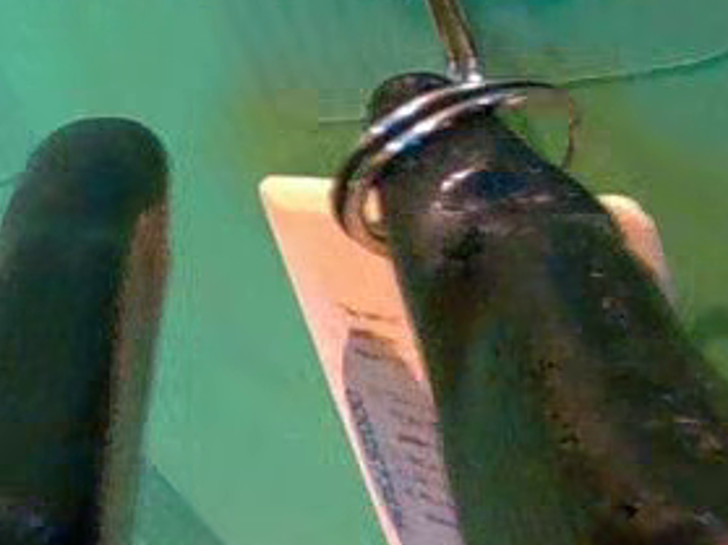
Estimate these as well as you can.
Of the spot at (x=645, y=149) and the spot at (x=66, y=243), the one in front from the camera's view is the spot at (x=66, y=243).
Depth-wise, of the spot at (x=43, y=342) and the spot at (x=160, y=267), the nearer is the spot at (x=43, y=342).
The spot at (x=272, y=212) sits deeper in the scene than the spot at (x=35, y=215), by 46 mm.
From where the picture was taken, the spot at (x=455, y=87) is about 114 mm away.
In the real scene, the spot at (x=272, y=212) and the spot at (x=66, y=243) are separated by 55 mm, point to point.
